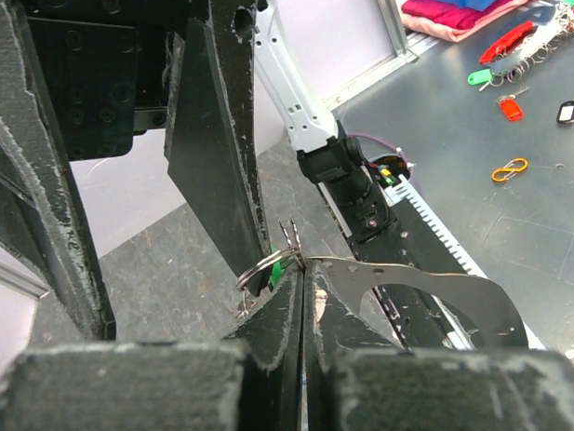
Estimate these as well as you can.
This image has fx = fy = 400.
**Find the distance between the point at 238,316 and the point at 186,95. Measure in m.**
Just about 0.527 m.

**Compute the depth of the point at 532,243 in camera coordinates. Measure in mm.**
Maybe 478 mm.

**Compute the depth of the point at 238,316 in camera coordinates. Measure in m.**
That's 0.619 m.

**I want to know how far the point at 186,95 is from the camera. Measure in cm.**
I'd say 13.1 cm.

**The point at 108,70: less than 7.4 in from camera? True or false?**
True

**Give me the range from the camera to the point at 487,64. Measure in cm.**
The camera is 69.8 cm from the point at 487,64.

